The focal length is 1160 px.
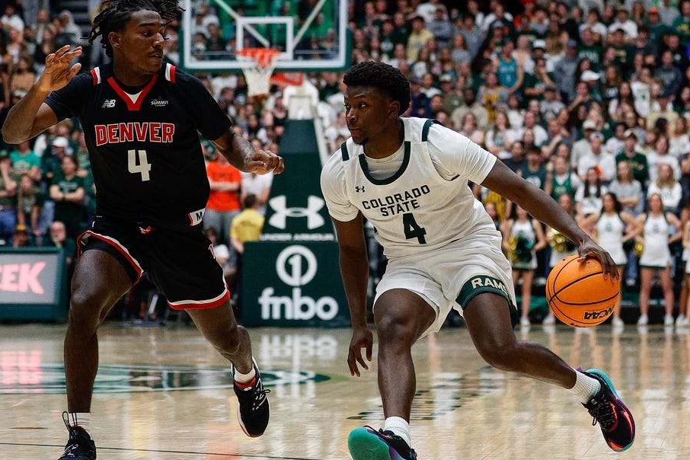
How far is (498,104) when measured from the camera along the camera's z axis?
18091mm

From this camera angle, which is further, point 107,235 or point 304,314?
point 304,314

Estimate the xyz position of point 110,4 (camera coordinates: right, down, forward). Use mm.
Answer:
(-1146, -1098, 5659)

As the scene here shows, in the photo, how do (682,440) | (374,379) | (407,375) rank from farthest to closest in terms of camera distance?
1. (374,379)
2. (682,440)
3. (407,375)

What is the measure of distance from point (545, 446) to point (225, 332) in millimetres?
1686

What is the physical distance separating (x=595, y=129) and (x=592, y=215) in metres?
1.51

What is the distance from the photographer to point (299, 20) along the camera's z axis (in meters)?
15.4

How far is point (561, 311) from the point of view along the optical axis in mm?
5455

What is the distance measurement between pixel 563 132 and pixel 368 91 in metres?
12.1

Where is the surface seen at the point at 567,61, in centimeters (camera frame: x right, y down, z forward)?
(353, -268, 1855)

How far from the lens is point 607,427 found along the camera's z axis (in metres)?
5.42

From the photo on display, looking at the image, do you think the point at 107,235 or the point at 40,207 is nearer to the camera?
the point at 107,235

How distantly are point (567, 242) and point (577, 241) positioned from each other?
1070 cm

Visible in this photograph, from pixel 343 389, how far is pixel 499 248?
9.74ft

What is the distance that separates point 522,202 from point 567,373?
0.83 metres

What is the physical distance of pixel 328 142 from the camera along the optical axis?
17039 mm

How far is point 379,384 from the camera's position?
506 cm

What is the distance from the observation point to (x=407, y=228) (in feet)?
17.8

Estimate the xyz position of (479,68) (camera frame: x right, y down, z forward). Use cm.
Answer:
(226, -271, 1964)

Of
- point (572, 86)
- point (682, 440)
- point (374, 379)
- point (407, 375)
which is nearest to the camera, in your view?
point (407, 375)

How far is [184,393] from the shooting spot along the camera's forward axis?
8013mm

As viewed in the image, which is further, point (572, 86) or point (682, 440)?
point (572, 86)

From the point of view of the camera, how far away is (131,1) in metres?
5.48
